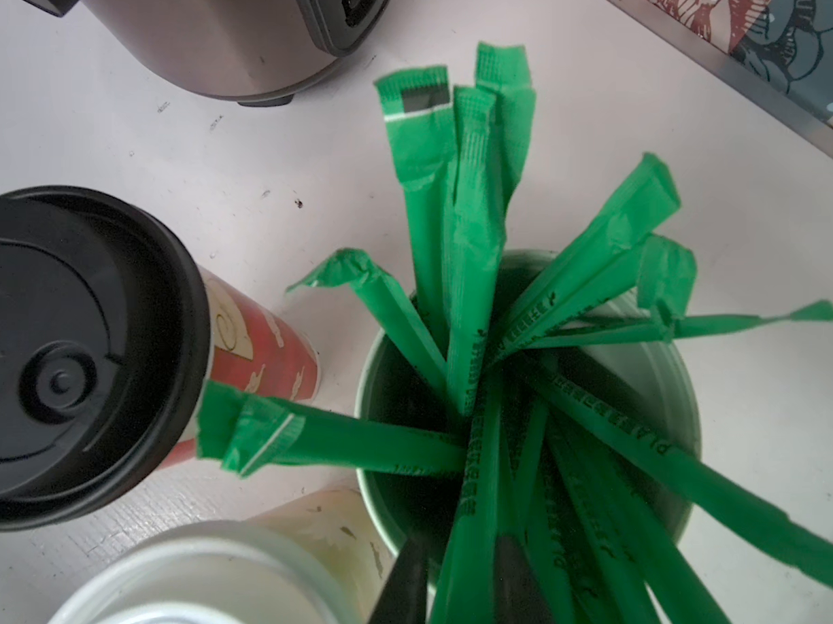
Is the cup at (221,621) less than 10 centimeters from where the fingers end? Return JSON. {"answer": true}
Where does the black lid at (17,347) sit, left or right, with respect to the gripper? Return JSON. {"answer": "left"}
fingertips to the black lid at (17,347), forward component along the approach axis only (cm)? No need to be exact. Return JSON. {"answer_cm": 3}
